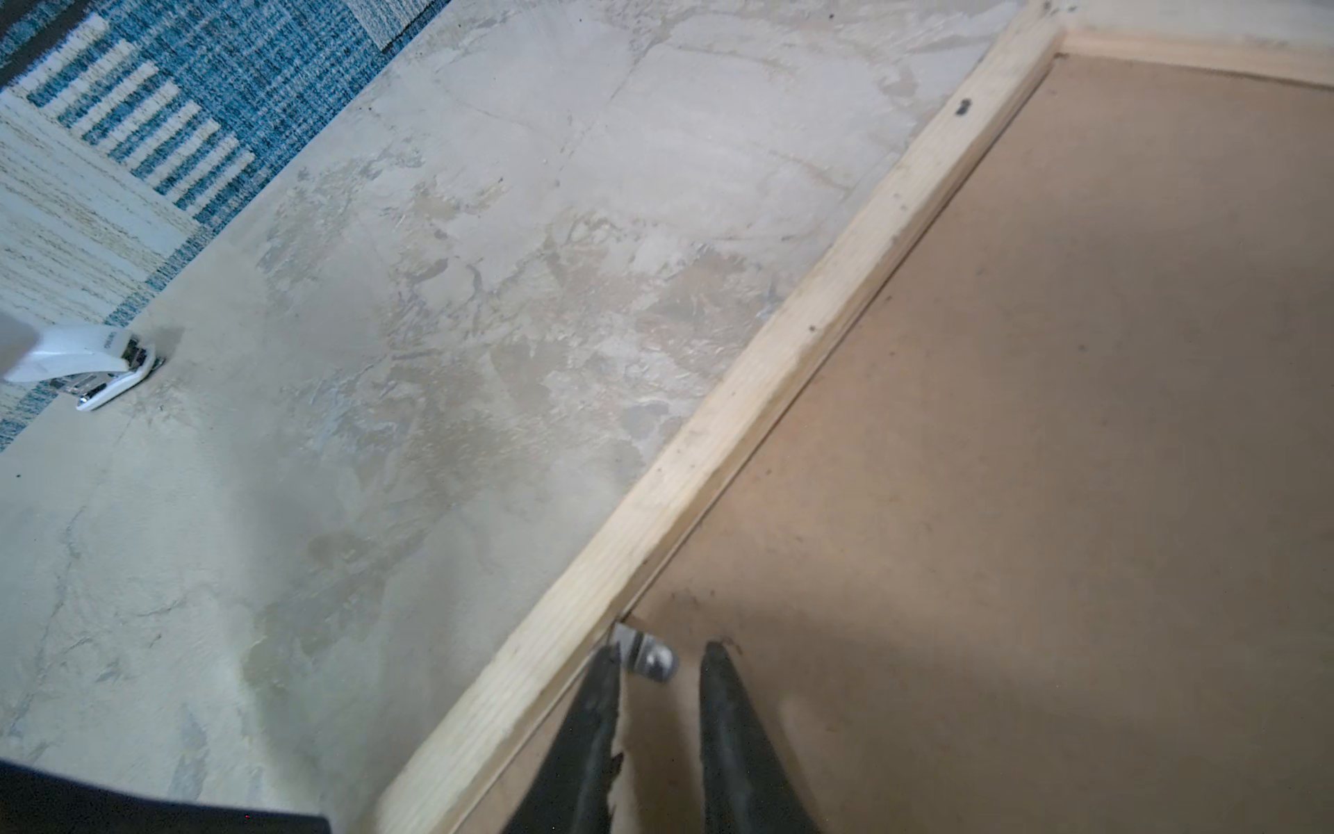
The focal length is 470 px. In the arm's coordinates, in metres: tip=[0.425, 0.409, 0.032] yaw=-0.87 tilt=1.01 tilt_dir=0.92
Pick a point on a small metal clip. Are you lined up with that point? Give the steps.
Small metal clip: pixel (645, 657)
Where the gripper would land if lowered vertically: (674, 681)
Offset right in the picture: about -0.006 m
Offset up in the picture: about 0.004 m
Picture right, in the arm's axes = (cos(yaw), sin(yaw)) = (cos(-0.87), sin(-0.87)) = (0.645, -0.764)
Picture up, in the arm's axes = (-sin(yaw), cos(yaw)) = (0.764, 0.645)
Move = offset right * picture right + offset up * picture up = -0.006 * (0.645, -0.764) + 0.004 * (0.764, 0.645) = (-0.001, 0.007) m
Target = tip + move = (0.425, 0.409) + (-0.001, 0.007) = (0.424, 0.416) m
Length of the move = sqrt((-0.001)^2 + 0.007^2) = 0.007 m
Lined up (within 0.02 m)? 0.007 < 0.02, so yes
